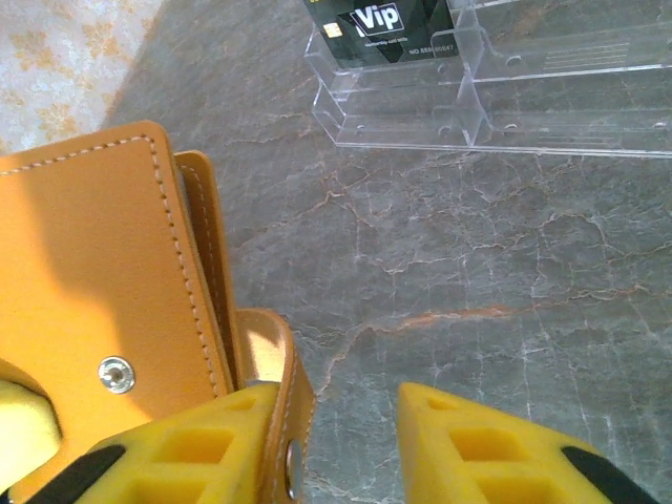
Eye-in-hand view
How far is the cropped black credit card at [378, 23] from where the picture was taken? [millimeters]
224 mm

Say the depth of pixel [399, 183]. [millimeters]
240 mm

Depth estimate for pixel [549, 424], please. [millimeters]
157 mm

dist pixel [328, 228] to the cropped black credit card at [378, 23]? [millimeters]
120 mm

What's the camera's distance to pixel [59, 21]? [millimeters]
578 mm

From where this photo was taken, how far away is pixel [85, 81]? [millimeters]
615 mm

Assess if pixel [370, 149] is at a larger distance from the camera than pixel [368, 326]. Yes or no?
yes

